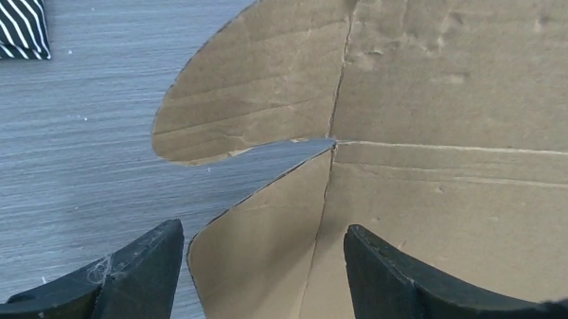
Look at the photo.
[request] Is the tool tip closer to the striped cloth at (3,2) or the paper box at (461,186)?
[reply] the paper box
